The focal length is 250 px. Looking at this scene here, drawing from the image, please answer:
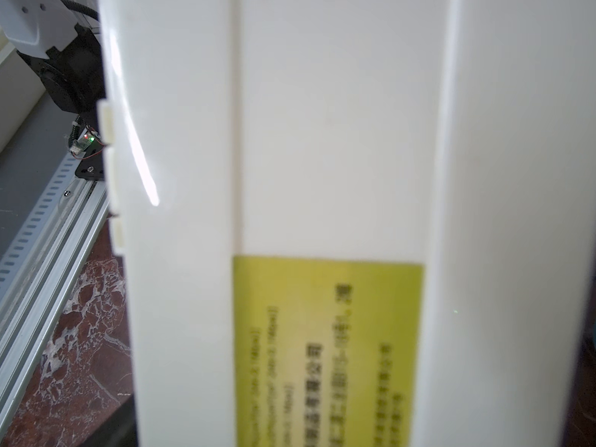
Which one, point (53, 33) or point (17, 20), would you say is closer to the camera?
point (17, 20)

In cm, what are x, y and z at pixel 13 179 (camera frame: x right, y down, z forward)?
(-48.8, -7.0, 42.0)

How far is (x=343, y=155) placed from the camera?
0.043 m

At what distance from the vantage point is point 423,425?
4.8cm

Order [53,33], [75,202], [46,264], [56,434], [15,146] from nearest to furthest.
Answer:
[56,434], [53,33], [46,264], [75,202], [15,146]

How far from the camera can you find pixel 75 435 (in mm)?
257

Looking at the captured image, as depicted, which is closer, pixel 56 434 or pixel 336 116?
pixel 336 116

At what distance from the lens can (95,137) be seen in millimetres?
416

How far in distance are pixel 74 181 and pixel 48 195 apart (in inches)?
1.68

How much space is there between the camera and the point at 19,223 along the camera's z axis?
0.379 meters

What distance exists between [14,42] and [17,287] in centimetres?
28.7

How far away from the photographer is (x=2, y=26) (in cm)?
27.7

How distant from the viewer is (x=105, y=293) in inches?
12.64

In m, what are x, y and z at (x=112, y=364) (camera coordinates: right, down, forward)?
(-0.212, 0.150, 0.283)

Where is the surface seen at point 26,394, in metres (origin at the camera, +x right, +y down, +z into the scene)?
(-0.308, 0.181, 0.277)

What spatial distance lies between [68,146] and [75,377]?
0.367 m

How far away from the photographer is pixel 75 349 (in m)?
0.294

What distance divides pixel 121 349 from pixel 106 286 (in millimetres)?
83

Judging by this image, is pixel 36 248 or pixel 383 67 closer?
pixel 383 67

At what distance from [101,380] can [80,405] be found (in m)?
0.028

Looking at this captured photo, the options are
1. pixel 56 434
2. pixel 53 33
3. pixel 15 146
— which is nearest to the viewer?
pixel 56 434

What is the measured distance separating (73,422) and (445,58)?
0.408m

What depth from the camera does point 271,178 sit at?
1.72 inches
